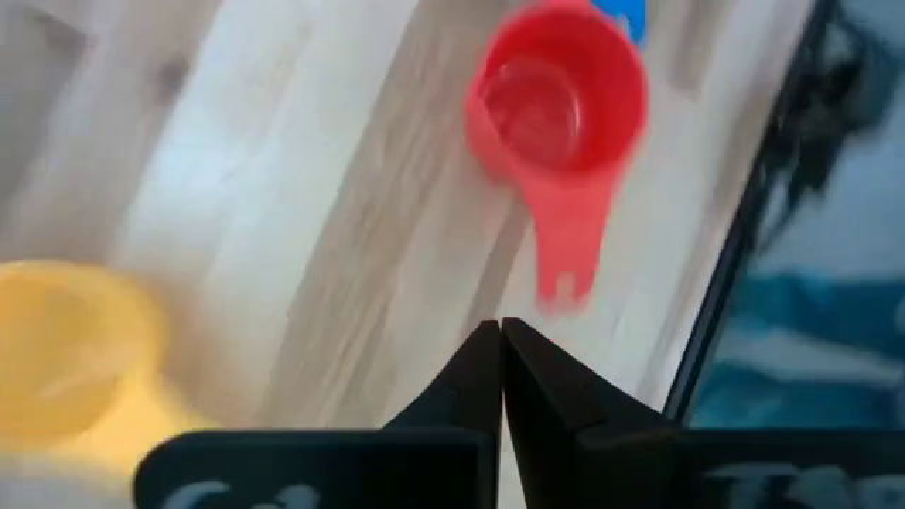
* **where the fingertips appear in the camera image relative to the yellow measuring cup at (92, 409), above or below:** Above.
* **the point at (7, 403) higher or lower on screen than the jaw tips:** Lower.
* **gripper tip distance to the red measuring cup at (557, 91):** 19.8 centimetres.
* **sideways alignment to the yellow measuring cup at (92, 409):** 17.2 centimetres to the left.
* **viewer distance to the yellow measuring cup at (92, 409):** 20.0 centimetres.
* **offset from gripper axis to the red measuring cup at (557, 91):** 4.7 centimetres to the right; 5.7 centimetres up.
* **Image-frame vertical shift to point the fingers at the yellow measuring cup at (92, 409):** Down.
